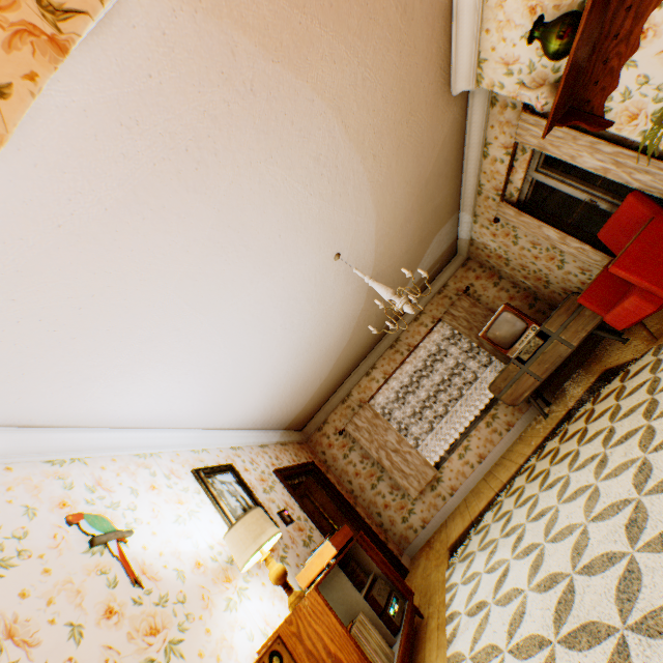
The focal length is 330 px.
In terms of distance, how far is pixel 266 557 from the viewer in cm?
282

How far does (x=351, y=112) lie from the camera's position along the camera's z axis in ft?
9.36

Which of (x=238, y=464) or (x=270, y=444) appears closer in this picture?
(x=238, y=464)

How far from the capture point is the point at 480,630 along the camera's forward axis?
88.7 inches

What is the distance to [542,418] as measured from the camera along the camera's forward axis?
18.4 feet

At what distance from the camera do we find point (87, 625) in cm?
189

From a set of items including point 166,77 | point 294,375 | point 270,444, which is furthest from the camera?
point 270,444

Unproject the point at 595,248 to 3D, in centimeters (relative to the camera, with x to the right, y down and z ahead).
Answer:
(373, -118, 469)

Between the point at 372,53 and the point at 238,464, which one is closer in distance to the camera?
the point at 372,53

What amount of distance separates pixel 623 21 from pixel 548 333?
3911mm

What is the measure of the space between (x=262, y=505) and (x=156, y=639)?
1949 millimetres

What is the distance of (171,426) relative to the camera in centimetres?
383

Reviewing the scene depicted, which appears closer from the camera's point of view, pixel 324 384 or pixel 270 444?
pixel 270 444

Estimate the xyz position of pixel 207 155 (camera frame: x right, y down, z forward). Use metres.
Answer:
(-0.83, -1.18, 2.22)

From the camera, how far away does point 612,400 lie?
3373 mm

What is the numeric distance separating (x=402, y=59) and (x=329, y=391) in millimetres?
5636

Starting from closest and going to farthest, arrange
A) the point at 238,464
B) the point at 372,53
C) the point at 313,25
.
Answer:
the point at 313,25 → the point at 372,53 → the point at 238,464

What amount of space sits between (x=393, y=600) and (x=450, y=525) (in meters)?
2.68

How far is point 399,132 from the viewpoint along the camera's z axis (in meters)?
3.46

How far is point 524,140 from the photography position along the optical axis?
3.85 meters

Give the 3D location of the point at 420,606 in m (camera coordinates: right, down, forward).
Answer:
(1.01, 3.12, 3.76)

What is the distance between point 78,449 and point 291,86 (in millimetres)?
3305

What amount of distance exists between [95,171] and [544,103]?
138 inches
